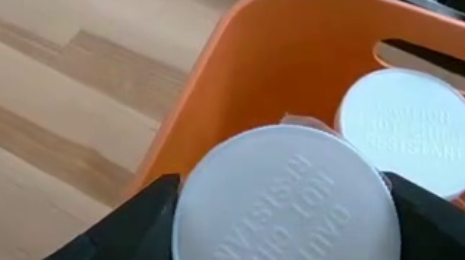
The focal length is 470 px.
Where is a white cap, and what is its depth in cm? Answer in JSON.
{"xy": [285, 229], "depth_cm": 9.0}
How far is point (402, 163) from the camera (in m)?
0.150
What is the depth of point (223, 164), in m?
0.093
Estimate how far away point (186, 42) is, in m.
0.243
